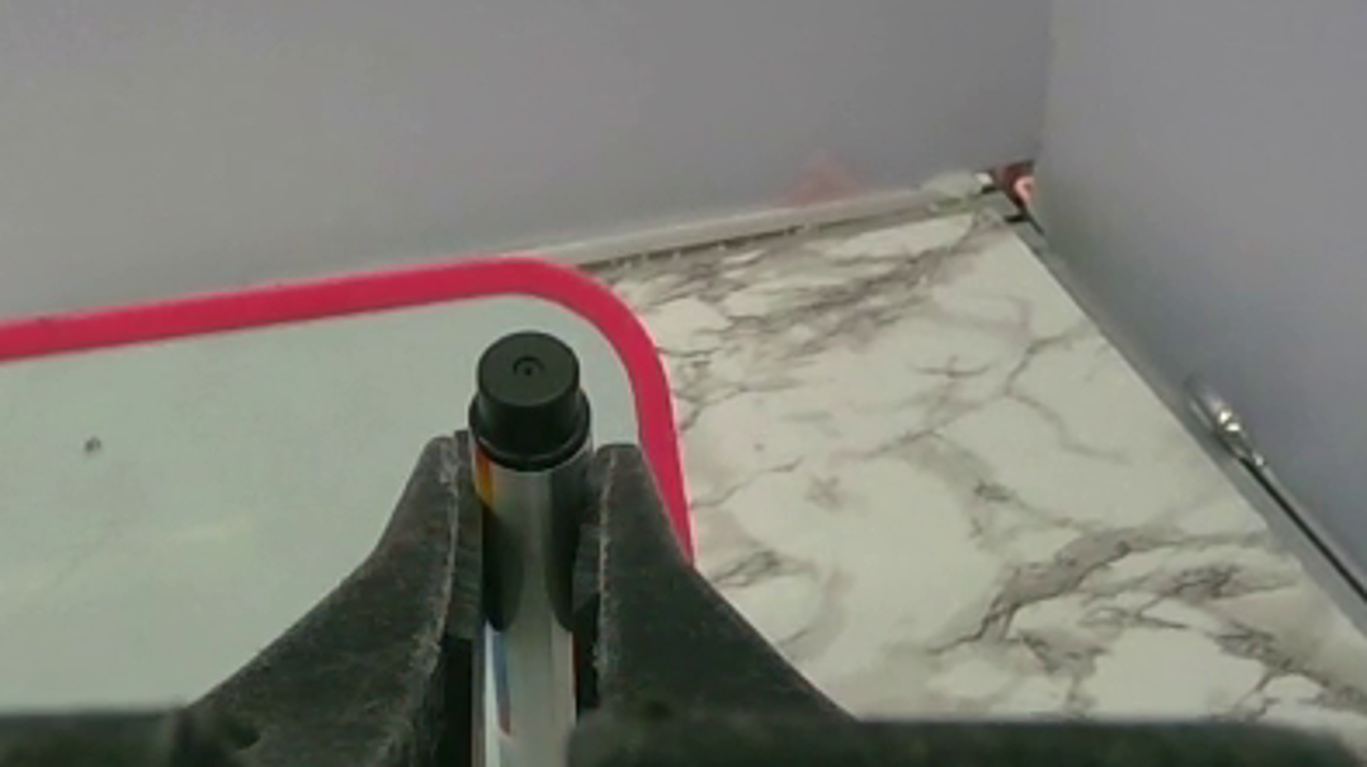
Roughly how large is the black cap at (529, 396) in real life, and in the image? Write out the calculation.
Physical span ≈ 1.1 cm
Edge pixels: (529, 334), (529, 466)
Span in pixels = 466 - 334 = 132 px
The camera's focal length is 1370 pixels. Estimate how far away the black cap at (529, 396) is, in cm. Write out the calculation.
Depth = focal length · physical span / span in pixels = 1370 · 1.1 / 132 = 11.4 cm
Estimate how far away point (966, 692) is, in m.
0.430
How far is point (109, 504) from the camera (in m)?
0.201
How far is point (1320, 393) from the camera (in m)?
0.504
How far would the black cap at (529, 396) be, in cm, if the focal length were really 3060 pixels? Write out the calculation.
Depth = focal length · physical span / span in pixels = 3060 · 1.1 / 132 = 25.5 cm
